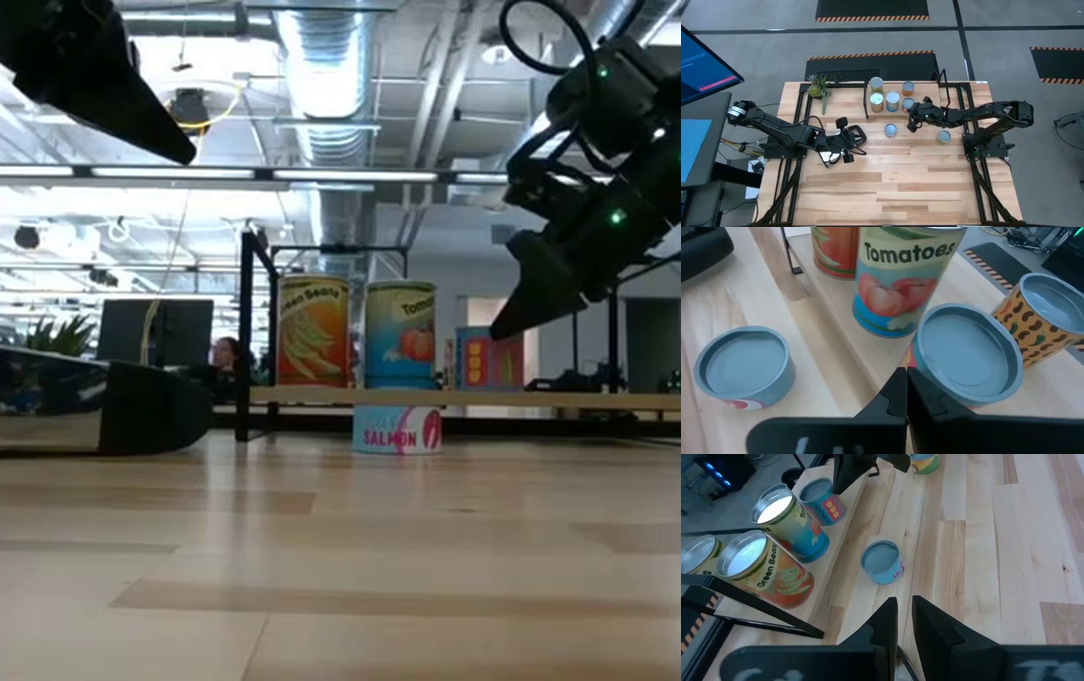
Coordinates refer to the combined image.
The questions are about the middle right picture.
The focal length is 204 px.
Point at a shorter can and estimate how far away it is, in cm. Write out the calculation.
Location: (967, 355)
Edge pixels: (922, 318), (1015, 391)
Apparent size = √((1015 - 922)² + (391 - 318)²) = 118 px
Actual size ≈ 6.5 cm
Distance from the camera = focal length × actual size / apparent size = 204 × 6.5 / 118 = 11.2 cm
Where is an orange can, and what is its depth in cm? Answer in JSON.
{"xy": [1046, 312], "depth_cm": 15.6}
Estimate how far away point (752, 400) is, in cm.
15.7
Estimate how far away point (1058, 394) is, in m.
0.19
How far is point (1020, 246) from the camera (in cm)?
189.9
